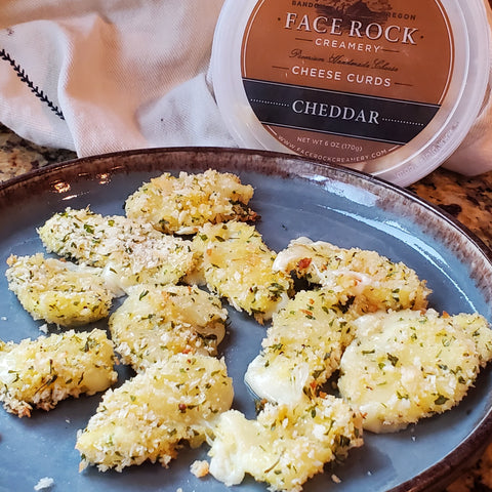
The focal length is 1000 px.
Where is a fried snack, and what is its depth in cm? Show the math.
Location: (156, 413)
Opposite edges: (80, 464), (226, 372)
Apparent size = sqrt((226 - 80)**2 + (464 - 372)**2) = 173 px
Physical size ~ 5.2 cm
Distance = focal length * physical size / apparent size = 1000 * 5.2 / 173 = 30.1 cm
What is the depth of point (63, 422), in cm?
31.2
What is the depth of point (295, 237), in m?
0.40
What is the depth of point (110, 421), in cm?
29.8
